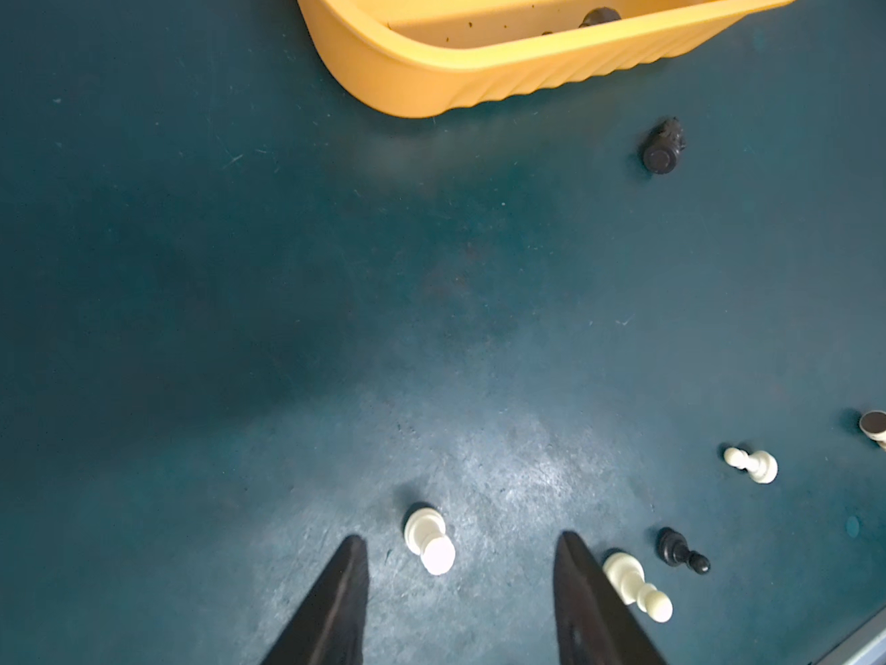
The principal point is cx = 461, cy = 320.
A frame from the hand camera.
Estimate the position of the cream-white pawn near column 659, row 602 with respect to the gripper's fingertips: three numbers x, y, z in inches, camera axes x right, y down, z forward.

3.3, 2.5, 3.8

